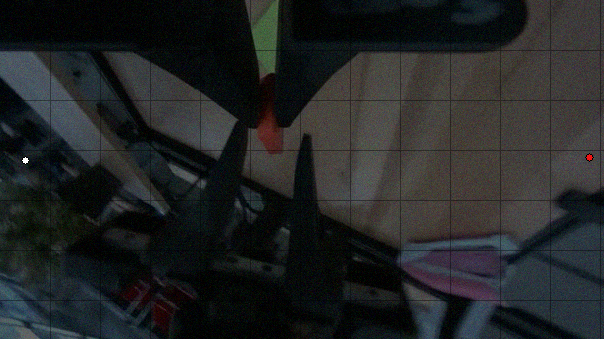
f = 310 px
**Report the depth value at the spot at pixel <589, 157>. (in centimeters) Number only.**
24.7

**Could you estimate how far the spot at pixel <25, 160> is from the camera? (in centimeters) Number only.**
291.2

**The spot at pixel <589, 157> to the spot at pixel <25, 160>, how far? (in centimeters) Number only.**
392.2

